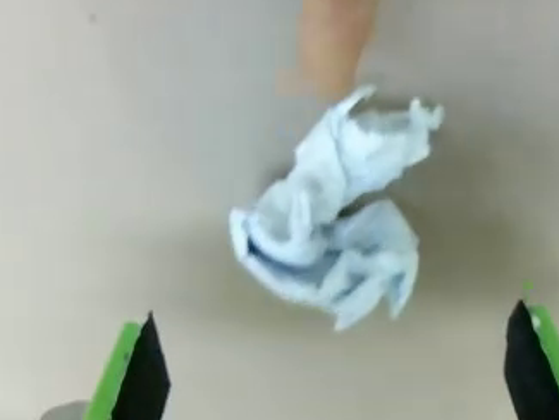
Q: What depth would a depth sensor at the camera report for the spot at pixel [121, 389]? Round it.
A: 0.12 m
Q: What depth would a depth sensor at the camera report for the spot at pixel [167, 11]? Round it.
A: 0.20 m
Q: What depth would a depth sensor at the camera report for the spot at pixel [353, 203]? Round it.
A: 0.20 m
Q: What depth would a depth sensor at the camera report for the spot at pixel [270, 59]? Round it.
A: 0.20 m
